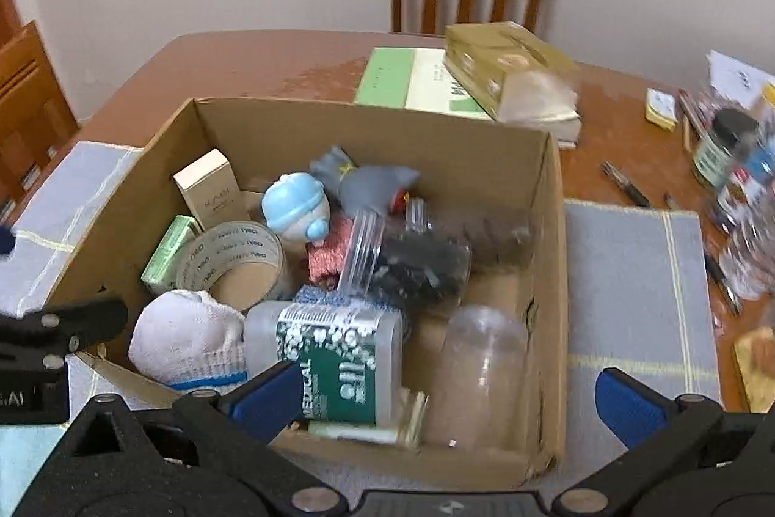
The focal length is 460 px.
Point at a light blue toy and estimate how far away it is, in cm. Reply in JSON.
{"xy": [296, 208], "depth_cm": 28.2}
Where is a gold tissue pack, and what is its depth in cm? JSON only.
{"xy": [510, 67], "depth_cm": 39.0}
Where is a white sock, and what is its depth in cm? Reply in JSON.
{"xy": [183, 333], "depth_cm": 21.2}
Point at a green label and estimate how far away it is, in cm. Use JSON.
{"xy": [339, 363], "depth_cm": 22.3}
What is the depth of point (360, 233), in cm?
25.5
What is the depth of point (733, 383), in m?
0.303
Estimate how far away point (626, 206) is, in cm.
41.0
